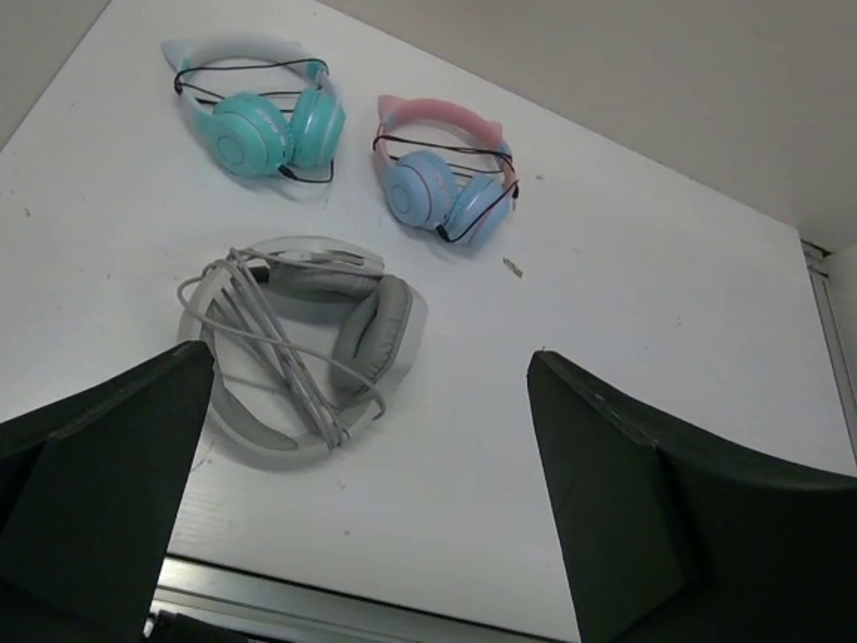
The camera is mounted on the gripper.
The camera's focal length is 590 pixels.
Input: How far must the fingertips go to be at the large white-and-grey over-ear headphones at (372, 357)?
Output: approx. 345 mm
